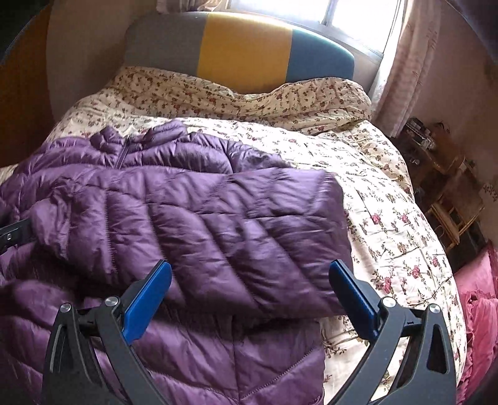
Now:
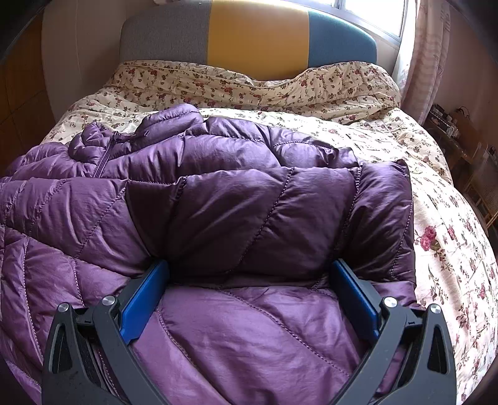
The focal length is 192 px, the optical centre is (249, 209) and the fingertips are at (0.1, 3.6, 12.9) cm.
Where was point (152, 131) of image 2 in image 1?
[155, 138]
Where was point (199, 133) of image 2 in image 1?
[185, 141]
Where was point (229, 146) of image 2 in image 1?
[201, 150]
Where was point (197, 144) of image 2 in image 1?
[183, 147]
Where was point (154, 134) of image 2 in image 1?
[157, 139]
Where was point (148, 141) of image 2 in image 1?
[153, 143]
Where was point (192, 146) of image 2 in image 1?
[180, 148]
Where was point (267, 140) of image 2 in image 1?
[225, 149]
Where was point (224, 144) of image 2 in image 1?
[199, 148]
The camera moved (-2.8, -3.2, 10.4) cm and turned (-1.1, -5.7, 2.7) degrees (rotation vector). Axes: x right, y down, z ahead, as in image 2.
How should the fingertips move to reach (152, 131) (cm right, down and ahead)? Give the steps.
Match in image 1: (155, 138)
Lens distortion: too large to triangulate
Depth ≈ 15.4 cm
Right of the camera ≈ -9.2 cm
Down from the camera ≈ -7.4 cm
From the fingertips = (right, down, depth) - fingertips = (-9.2, -7.4, 15.4) - (0.1, 3.6, 12.9) = (-9.3, -11.0, 2.5) cm
Between the fingers? no
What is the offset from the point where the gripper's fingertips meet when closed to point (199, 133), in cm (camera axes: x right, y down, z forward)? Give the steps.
Match in image 1: (185, 141)
Lens distortion: small
With the camera's turn undone = (185, 141) rotated by (1.1, 5.7, -2.7) degrees = (202, 141)
Shift in y = 141 - 133 = 8 px, too small to triangulate
Depth ≈ 15.5 cm
Right of the camera ≈ -4.4 cm
Down from the camera ≈ -6.7 cm
From the fingertips = (right, down, depth) - fingertips = (-4.4, -6.7, 15.5) - (0.1, 3.6, 12.9) = (-4.5, -10.3, 2.6) cm
Between the fingers? no
